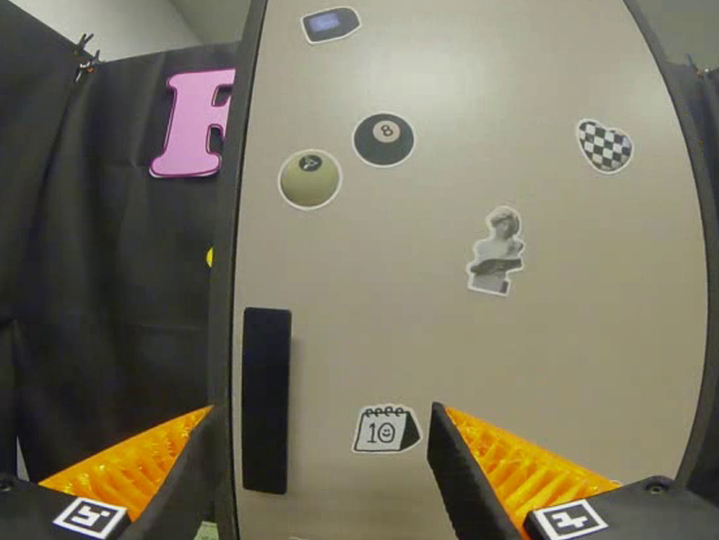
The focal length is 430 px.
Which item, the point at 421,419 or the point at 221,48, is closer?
the point at 421,419

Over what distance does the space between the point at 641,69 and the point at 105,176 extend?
1.138 metres

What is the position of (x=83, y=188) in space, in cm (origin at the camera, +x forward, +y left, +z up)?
(90.7, 73.8, 23.8)

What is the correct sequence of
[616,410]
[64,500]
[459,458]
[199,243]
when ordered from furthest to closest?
[199,243]
[616,410]
[459,458]
[64,500]

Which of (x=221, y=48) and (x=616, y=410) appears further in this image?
(x=221, y=48)

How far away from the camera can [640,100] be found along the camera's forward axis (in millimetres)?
259

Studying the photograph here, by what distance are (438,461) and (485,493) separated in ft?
0.156

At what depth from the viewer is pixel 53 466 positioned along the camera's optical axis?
76.4 cm

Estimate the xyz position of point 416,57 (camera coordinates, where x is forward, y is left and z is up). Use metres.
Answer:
(0.285, -0.048, 0.189)

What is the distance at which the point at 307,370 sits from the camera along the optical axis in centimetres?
25.8

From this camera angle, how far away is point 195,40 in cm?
223.6

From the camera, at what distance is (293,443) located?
0.820 feet

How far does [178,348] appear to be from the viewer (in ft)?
2.771

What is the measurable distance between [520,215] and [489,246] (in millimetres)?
34

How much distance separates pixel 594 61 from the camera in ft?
0.878

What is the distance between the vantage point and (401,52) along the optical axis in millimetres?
287

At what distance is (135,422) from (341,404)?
82.5cm

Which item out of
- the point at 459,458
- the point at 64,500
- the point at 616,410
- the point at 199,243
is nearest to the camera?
the point at 64,500

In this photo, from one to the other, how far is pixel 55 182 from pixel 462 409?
118.3cm

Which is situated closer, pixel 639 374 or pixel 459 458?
pixel 459 458

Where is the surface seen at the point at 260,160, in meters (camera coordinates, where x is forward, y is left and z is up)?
(0.282, 0.071, 0.089)

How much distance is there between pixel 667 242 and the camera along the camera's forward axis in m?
0.245

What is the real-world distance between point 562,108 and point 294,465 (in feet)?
1.144
